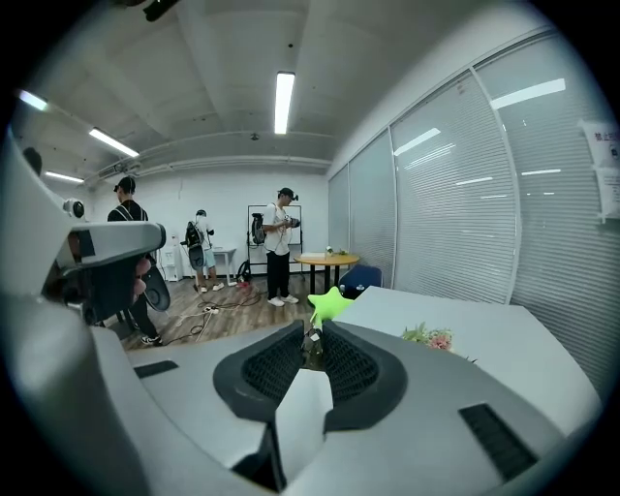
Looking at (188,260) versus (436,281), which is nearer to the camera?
(436,281)

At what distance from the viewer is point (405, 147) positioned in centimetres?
115.7

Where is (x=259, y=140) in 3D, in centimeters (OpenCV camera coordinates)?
(-131.0, -266.6, 297.9)

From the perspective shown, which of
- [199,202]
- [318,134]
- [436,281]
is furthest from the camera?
[199,202]

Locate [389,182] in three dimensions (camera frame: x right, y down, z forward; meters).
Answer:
(0.874, -0.759, 1.456)

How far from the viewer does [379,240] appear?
171.0cm

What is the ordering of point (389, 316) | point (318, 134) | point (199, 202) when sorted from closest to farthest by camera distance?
point (389, 316)
point (318, 134)
point (199, 202)

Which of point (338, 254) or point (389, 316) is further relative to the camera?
point (338, 254)

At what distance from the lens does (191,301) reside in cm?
197.8

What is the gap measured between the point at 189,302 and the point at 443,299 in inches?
124.18

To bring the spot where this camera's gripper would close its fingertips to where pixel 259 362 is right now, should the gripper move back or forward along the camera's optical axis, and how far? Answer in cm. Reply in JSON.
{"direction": "back", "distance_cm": 4.1}

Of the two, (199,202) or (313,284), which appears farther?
(199,202)

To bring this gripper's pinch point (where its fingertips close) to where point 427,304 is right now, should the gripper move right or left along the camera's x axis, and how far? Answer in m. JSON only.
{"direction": "right", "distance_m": 0.594}

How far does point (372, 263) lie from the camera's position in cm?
187.0

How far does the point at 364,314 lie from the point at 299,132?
10.070ft

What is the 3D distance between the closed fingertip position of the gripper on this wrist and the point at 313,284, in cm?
234.6

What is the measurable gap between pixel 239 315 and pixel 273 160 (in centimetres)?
301.5

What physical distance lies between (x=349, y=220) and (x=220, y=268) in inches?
124.97

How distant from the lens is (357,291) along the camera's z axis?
117.8 cm

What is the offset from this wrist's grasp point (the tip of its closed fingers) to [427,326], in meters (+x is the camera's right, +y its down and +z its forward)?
(0.455, 0.249, 0.335)

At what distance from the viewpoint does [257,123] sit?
8.561 feet

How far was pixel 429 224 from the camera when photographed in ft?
3.423

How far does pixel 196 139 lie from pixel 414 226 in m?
4.906

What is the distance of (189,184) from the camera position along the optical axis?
288.0cm

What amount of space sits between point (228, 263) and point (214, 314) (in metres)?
1.399

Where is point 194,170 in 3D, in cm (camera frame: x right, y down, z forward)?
(-302.6, -201.3, 286.2)

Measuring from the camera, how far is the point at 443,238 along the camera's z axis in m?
0.927
